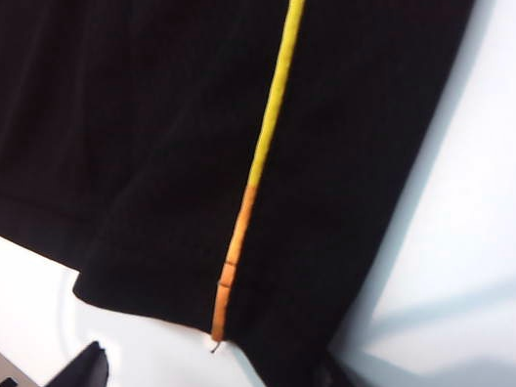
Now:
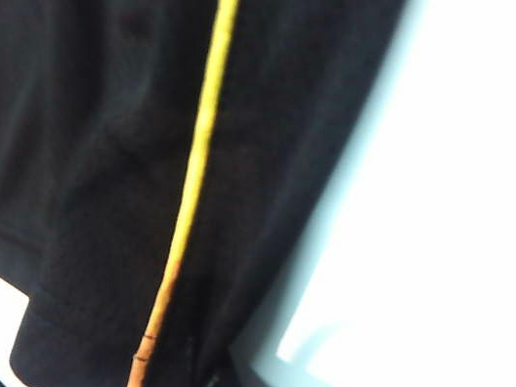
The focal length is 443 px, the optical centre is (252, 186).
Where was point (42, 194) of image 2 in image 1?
[54, 167]
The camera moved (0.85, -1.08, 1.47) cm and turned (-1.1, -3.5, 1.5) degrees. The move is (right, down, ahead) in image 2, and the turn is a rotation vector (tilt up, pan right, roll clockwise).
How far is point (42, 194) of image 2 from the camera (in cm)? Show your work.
In image 1: (54, 167)
Lens distortion: small
Corrected for the turn = (54, 167) rotated by (1.1, 3.5, -1.5) degrees = (85, 164)
Shift in x = 85 - 42 = 43 px
Pixels from centre = 85 - 252 = -167 px
Depth = (focal length * move right - pixels from centre * move ahead) / shift = (443 * 0.85 - (-167) * 1.47) / 43 = (376.55 - (-245.49)) / 43 = 622.04 / 43 = 14.5 cm
